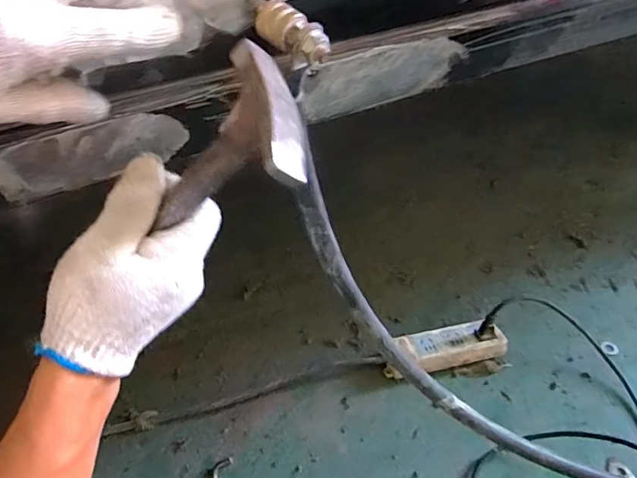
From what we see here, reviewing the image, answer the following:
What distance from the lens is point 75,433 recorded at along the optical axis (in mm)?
256

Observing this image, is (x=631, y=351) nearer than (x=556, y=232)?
Yes

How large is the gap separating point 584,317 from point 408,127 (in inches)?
21.40

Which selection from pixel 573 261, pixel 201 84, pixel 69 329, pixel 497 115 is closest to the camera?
pixel 69 329

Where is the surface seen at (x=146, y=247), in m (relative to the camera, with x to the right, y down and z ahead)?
(-0.101, 0.005, 0.272)

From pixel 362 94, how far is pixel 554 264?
634mm

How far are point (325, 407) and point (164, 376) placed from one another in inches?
9.64

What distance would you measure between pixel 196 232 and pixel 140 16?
0.125 m

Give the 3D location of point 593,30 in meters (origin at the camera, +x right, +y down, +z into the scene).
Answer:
(0.240, -0.184, 0.452)

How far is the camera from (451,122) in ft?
3.776

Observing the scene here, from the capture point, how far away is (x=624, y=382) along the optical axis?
0.724m

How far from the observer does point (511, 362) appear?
74.4 cm

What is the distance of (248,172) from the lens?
32.94 inches

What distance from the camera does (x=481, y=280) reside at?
0.865m

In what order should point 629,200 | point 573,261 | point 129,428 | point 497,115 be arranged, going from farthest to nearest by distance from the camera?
point 497,115 > point 629,200 > point 573,261 > point 129,428

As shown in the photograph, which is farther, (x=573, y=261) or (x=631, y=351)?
(x=573, y=261)

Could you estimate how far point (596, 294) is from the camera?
2.731 feet

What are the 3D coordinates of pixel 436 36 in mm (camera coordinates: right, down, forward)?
(87, -153, 374)

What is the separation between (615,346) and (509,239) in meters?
0.242

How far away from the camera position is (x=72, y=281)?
256 millimetres

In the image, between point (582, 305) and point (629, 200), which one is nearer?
point (582, 305)

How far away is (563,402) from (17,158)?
723 mm

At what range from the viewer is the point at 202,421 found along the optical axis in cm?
65.4
